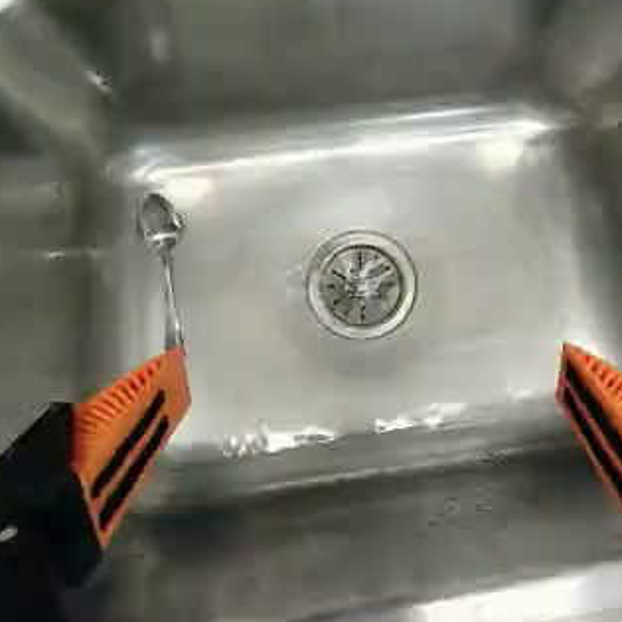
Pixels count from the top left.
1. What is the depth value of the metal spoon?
about 48.4 cm
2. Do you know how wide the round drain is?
about 11.2 cm
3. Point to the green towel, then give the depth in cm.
This image doesn't seem to have a green towel in it.
